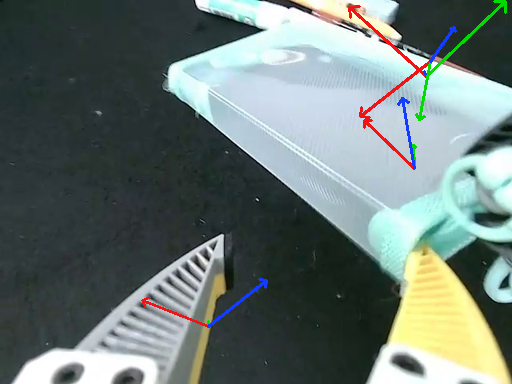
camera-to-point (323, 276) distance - 219 millimetres
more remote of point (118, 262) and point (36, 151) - point (36, 151)
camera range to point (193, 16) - 340 millimetres
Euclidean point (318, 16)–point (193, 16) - 115 millimetres
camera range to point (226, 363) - 205 millimetres
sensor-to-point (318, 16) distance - 322 millimetres
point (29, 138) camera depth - 300 millimetres
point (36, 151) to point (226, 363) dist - 221 millimetres
